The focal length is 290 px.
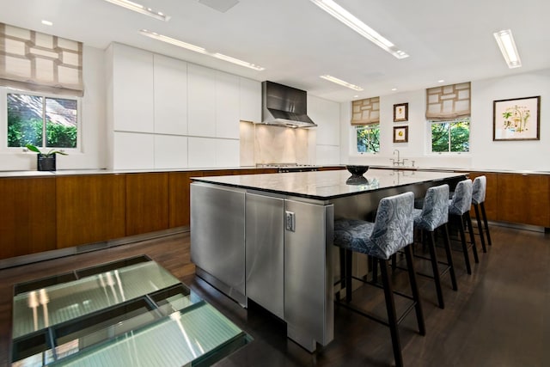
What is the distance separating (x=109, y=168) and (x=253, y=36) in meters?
2.73

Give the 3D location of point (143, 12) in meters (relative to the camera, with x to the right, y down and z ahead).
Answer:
(-1.42, -1.85, 3.10)

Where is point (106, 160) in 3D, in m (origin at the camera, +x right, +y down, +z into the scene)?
(-2.51, -0.35, 4.26)

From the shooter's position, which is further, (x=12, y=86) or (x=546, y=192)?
(x=546, y=192)

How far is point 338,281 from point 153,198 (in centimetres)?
284

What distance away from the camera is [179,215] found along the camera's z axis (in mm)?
4203

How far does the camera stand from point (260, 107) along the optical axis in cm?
590

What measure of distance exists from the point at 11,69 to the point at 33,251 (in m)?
2.25

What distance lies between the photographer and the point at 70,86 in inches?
154

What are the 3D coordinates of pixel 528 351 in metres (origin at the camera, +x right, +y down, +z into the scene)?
(1.43, 0.95, 1.62)

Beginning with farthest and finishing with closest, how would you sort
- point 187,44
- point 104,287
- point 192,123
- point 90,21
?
point 192,123
point 187,44
point 90,21
point 104,287

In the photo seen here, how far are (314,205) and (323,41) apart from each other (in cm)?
309

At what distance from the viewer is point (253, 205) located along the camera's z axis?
1976mm

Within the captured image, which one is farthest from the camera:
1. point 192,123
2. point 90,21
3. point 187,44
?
point 192,123

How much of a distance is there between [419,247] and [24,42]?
218 inches

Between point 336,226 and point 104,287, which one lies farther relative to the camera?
point 104,287

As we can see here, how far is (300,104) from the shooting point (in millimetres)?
6551

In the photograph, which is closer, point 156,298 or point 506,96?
point 156,298

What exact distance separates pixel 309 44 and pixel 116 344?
154 inches

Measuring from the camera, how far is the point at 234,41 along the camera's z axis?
3.87m

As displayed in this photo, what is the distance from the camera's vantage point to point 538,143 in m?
4.98

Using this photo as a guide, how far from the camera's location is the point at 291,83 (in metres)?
6.03

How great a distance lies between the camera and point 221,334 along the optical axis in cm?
174
